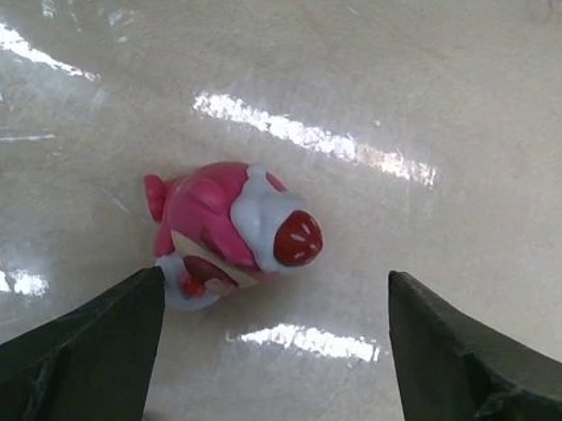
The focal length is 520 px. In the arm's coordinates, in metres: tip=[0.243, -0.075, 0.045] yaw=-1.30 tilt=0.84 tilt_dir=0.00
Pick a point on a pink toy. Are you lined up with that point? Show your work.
Pink toy: at (236, 231)
Spot straight below the gripper: (249, 265)
Offset right in the picture ≈ -0.015 m
Offset up in the picture ≈ 0.019 m
Picture right, in the arm's axes = (cos(yaw), sin(yaw)) = (cos(-1.30), sin(-1.30)) = (0.267, -0.964)
Picture up, in the arm's axes = (-sin(yaw), cos(yaw)) = (0.964, 0.267)
Move = offset right × picture right + offset up × picture up = -0.015 × (0.267, -0.964) + 0.019 × (0.964, 0.267) = (0.014, 0.020) m
Target = tip + move = (0.243, -0.075) + (0.014, 0.020) = (0.257, -0.055) m
Length of the move = √(0.014² + 0.020²) = 0.024 m
Lined up (within 0.02 m)? 0.024 ≥ 0.02, so no
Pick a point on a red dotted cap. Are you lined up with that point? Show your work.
Red dotted cap: at (298, 240)
Spot straight below the gripper: (249, 265)
Offset right in the picture ≈ -0.002 m
Offset up in the picture ≈ 0.016 m
Picture right, in the arm's axes = (cos(yaw), sin(yaw)) = (cos(-1.30), sin(-1.30)) = (0.267, -0.964)
Picture up, in the arm's axes = (-sin(yaw), cos(yaw)) = (0.964, 0.267)
Move = offset right × picture right + offset up × picture up = -0.002 × (0.267, -0.964) + 0.016 × (0.964, 0.267) = (0.015, 0.006) m
Target = tip + move = (0.243, -0.075) + (0.015, 0.006) = (0.258, -0.069) m
Length of the move = √(0.015² + 0.006²) = 0.016 m
Lined up (within 0.02 m)? 0.016 < 0.02, so yes
